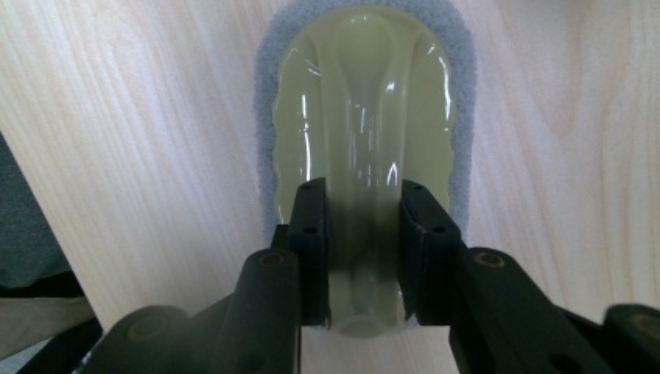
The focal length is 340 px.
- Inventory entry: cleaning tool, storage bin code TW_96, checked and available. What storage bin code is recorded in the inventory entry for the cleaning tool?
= TW_96
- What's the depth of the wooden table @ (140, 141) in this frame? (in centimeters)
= 15.4
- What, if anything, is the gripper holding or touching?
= The gripper appears to be grasping the raised central part of a glossy, pale green object with a grey base.
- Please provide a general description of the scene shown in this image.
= A black two-fingered gripper is positioned over a glossy, pale green plastic object with a grey, fuzzy-looking base, resembling a scrubber with a handle. The object is above a light surface with a wood-grain pattern. Dark and beige areas are visible beyond the edge of the surface at the left.
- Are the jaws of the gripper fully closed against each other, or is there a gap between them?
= There is a gap between the jaws, and they are not fully closed against each other.
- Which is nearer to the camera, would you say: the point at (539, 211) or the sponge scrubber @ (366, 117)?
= sponge scrubber @ (366, 117)
